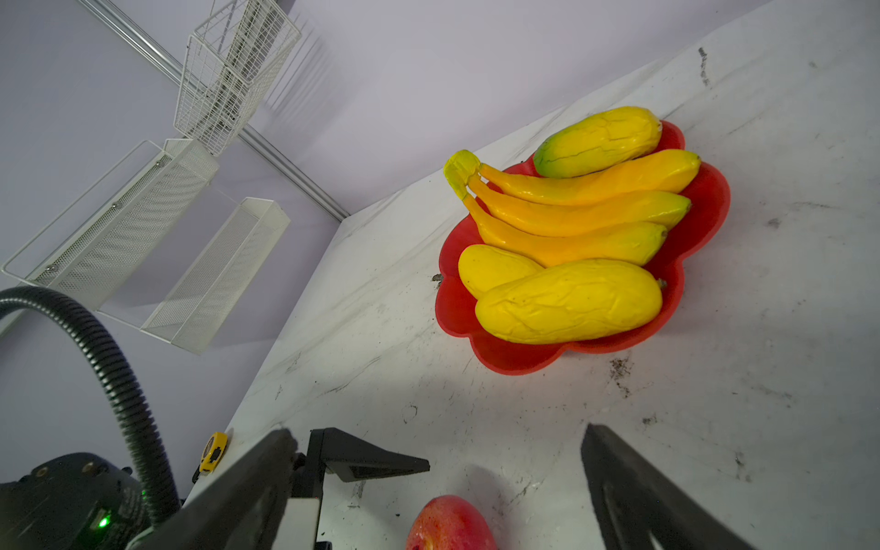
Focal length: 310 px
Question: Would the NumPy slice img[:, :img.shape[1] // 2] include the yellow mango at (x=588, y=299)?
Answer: no

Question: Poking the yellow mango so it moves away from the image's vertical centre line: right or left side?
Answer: left

